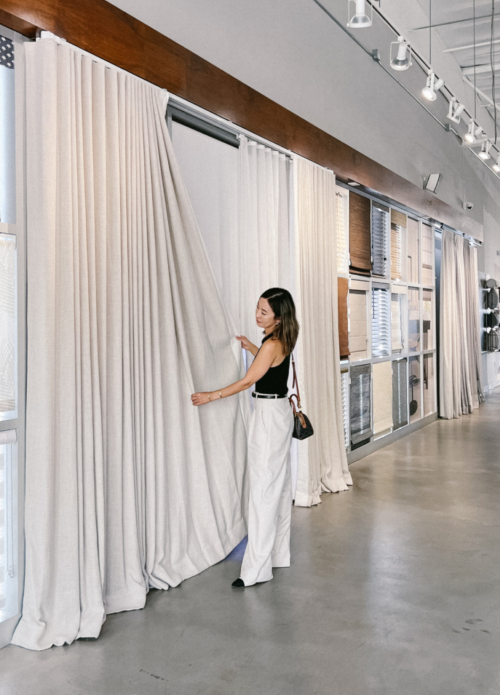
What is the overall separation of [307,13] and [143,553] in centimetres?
458

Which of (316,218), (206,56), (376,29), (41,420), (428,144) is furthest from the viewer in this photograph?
(428,144)

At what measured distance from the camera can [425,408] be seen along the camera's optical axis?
30.6ft

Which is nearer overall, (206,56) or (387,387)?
(206,56)

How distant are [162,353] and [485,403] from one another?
30.1ft

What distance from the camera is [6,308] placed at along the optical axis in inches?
114

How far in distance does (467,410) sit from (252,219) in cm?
697

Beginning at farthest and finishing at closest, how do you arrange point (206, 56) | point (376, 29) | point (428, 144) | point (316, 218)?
point (428, 144) > point (376, 29) > point (316, 218) > point (206, 56)

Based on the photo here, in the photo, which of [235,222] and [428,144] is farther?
[428,144]

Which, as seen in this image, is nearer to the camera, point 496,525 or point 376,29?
point 496,525

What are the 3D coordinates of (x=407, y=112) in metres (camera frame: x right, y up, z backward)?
(2.01, 3.01, -8.30)

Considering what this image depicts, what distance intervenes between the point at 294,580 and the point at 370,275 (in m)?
4.08

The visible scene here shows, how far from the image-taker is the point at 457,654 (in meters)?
2.87

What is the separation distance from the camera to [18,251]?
291cm

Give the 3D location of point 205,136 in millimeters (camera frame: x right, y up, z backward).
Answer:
(-292, 1393, -4284)

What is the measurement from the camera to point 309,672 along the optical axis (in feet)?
8.87

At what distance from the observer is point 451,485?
227 inches

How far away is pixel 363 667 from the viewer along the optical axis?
2745mm

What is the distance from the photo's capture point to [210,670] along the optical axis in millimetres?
2706

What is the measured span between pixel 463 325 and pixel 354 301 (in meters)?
4.34

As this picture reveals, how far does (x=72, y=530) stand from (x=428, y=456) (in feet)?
16.1

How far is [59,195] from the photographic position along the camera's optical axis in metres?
2.94

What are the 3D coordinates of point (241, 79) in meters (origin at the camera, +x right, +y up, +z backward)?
(-0.06, 1.90, -4.59)
